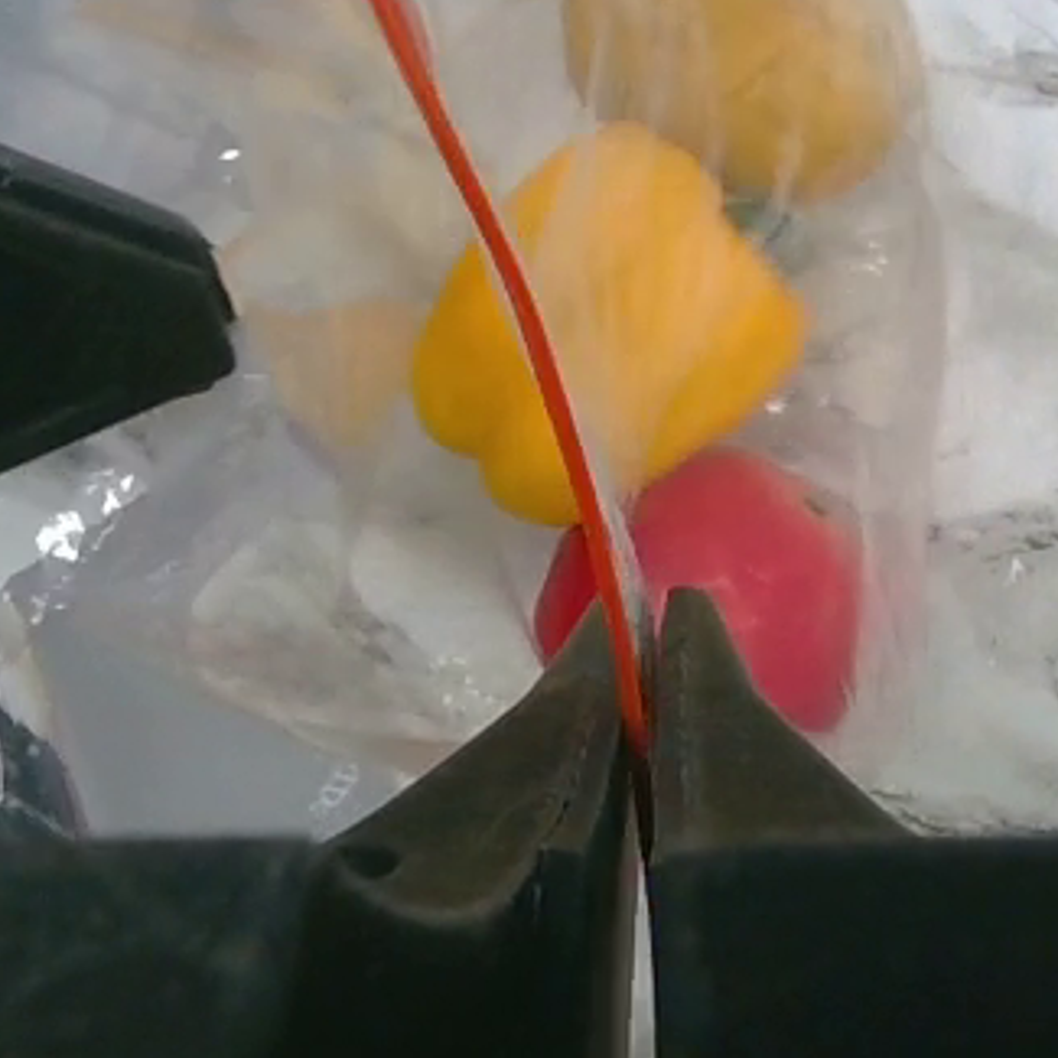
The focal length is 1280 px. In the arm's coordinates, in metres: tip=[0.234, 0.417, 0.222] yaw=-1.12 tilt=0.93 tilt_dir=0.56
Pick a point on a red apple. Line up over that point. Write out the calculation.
Red apple: at (750, 577)
Spot straight below the gripper: (761, 574)
Offset right in the image ≈ -0.003 m
Offset up in the image ≈ -0.001 m
Image right, in the arm's axes = (cos(yaw), sin(yaw)) = (cos(-1.12), sin(-1.12)) = (0.436, -0.900)
Image up, in the arm's axes = (-sin(yaw), cos(yaw)) = (0.900, 0.436)
Move = offset right · image right + offset up · image up = -0.003 · (0.436, -0.900) + (-0.001) · (0.900, 0.436) = (-0.002, 0.002) m
Target = tip + move = (0.234, 0.417) + (-0.002, 0.002) = (0.232, 0.419) m
Length of the move = √((-0.002)² + 0.002²) = 0.003 m
Lined up before the move (within 0.02 m)? 0.003 < 0.02, so yes
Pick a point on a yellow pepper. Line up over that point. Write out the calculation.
Yellow pepper: at (603, 320)
Spot straight below the gripper: (761, 574)
Offset right in the image ≈ -0.033 m
Offset up in the image ≈ 0.054 m
Image right, in the arm's axes = (cos(yaw), sin(yaw)) = (cos(-1.12), sin(-1.12)) = (0.436, -0.900)
Image up, in the arm's axes = (-sin(yaw), cos(yaw)) = (0.900, 0.436)
Move = offset right · image right + offset up · image up = -0.033 · (0.436, -0.900) + 0.054 · (0.900, 0.436) = (0.034, 0.053) m
Target = tip + move = (0.234, 0.417) + (0.034, 0.053) = (0.268, 0.470) m
Length of the move = √(0.034² + 0.053²) = 0.063 m
Lined up before the move (within 0.02 m)? 0.063 ≥ 0.02, so no
